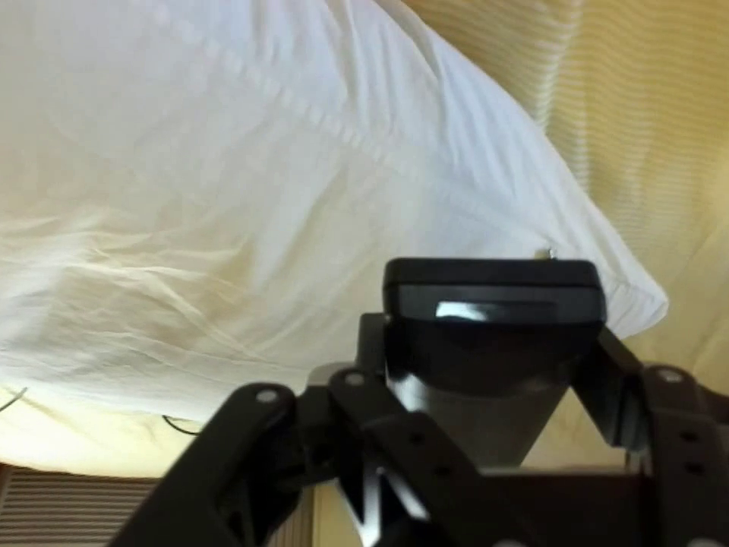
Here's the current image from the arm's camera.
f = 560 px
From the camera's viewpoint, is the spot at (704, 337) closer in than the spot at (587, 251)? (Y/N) N
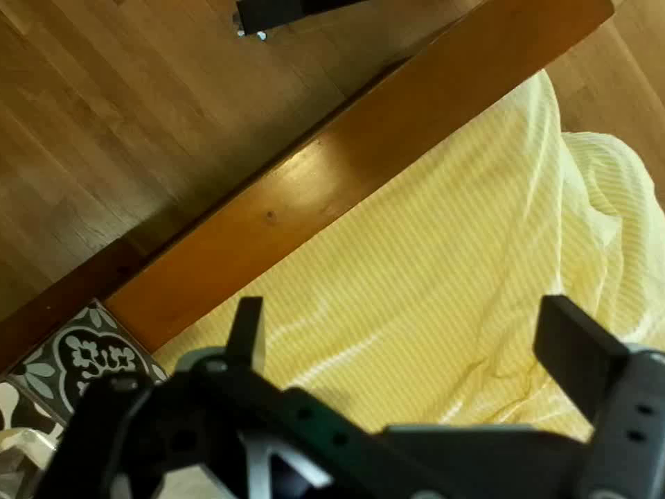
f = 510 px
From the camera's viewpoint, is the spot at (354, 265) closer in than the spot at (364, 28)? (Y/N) Y
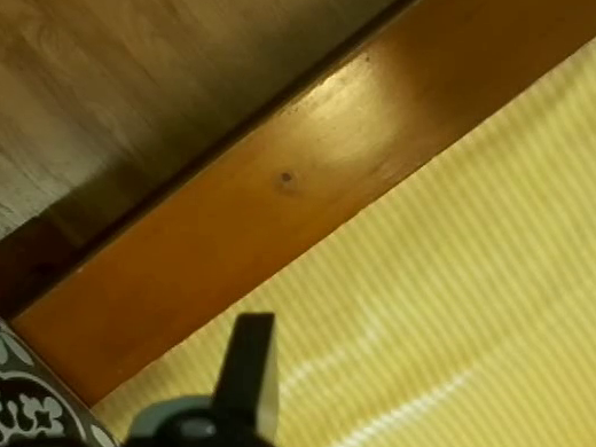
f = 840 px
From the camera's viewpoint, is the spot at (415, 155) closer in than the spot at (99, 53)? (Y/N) Y
